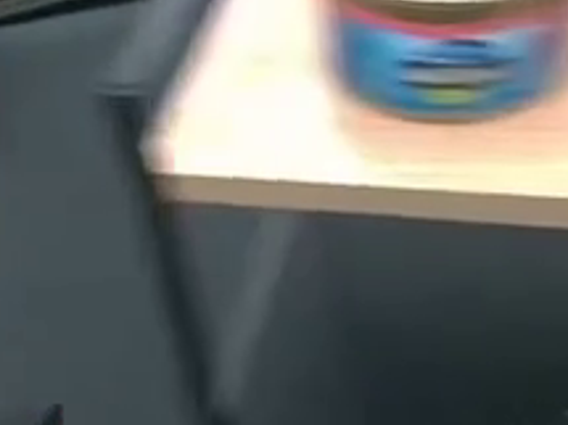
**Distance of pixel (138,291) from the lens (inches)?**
Around 17.1 inches

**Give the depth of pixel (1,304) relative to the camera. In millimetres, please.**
Around 439 millimetres

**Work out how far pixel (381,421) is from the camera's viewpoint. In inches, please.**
Around 14.3 inches

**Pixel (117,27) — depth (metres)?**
Around 0.624 metres

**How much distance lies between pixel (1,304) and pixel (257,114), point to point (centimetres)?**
Around 22.4 centimetres

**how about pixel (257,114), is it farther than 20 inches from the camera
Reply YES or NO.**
NO

